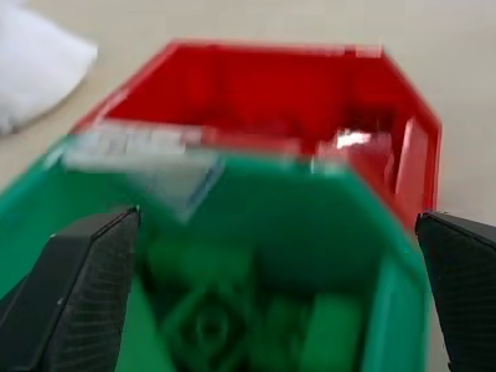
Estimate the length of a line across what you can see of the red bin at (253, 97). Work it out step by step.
Physical size ≈ 19.0 cm
Opposite edges: (145, 66), (438, 151)
Apparent size = √((438 - 145)² + (151 - 66)²) = 305 px
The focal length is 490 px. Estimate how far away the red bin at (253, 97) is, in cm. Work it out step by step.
Depth = focal length × physical size / apparent size = 490 × 19.0 / 305 = 30.5 cm
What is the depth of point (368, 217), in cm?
19.4
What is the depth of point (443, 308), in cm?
8.9
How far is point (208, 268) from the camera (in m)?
0.22
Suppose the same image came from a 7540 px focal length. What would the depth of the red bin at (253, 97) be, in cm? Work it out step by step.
Depth = focal length × physical size / apparent size = 7540 × 19.0 / 305 = 469.7 cm
